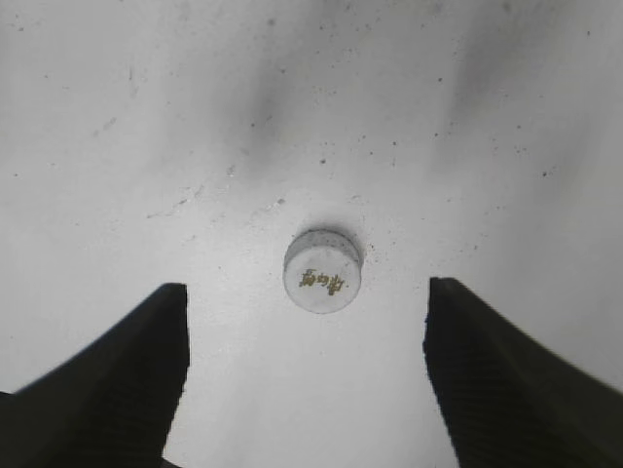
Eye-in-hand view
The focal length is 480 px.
The straight-line distance between the gripper tips and the white cap near (323, 262) is 4.4 cm.
